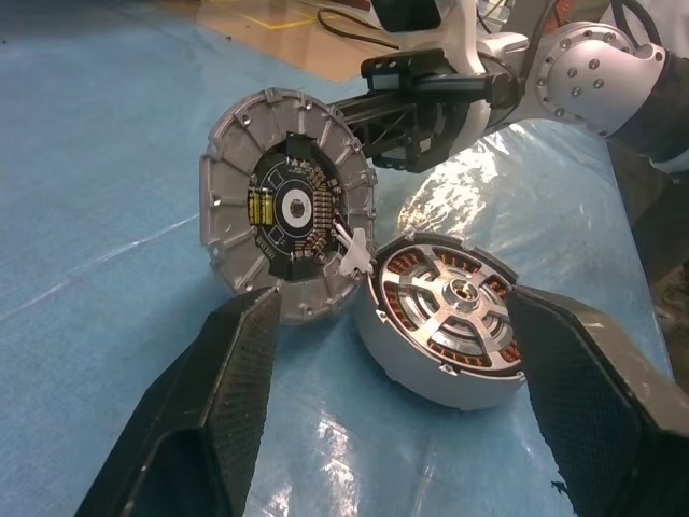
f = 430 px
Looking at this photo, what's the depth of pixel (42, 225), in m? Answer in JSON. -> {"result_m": 0.209}
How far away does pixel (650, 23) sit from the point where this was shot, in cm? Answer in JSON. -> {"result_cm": 25.0}
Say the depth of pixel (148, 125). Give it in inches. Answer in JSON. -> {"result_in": 12.1}
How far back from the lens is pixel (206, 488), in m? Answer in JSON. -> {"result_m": 0.063}
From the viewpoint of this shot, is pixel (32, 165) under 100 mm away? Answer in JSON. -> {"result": false}
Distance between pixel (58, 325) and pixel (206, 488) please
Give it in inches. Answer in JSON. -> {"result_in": 5.8}
